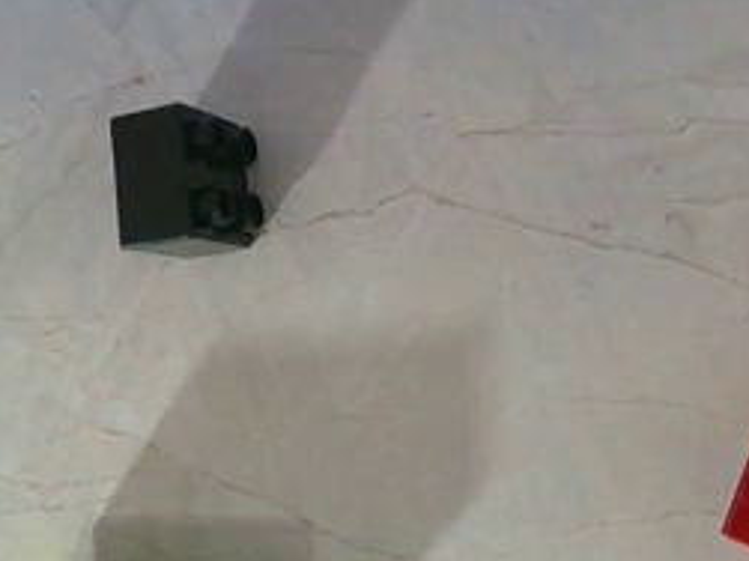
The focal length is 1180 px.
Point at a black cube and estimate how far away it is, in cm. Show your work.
Position in the image: (186, 180)
Opposite edges: (187, 105), (187, 246)
Size in the image = 246 − 105 = 141 px
Real size ≈ 3.3 cm
Distance from the camera = focal length × real size ÷ size in the image = 1180 × 3.3 ÷ 141 = 27.6 cm
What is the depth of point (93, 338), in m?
0.308
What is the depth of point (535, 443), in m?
0.256
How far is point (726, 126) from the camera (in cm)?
24.5
